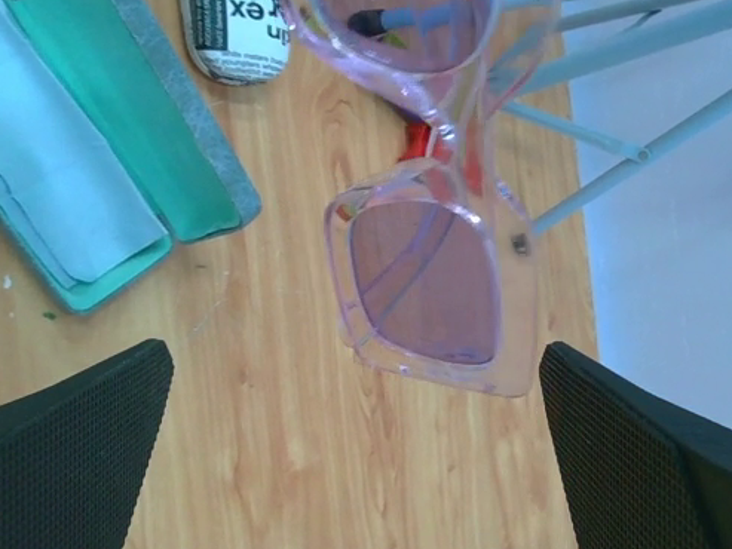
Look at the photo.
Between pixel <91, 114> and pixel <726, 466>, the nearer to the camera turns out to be pixel <726, 466>.
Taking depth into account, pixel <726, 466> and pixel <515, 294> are 5.5 cm apart.
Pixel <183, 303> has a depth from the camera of 36.9 cm.
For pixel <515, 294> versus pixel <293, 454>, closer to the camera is pixel <515, 294>.
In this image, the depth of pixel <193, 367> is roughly 37.0 cm.
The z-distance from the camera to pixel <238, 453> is 38.5 cm.
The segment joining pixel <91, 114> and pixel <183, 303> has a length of 11.3 cm.
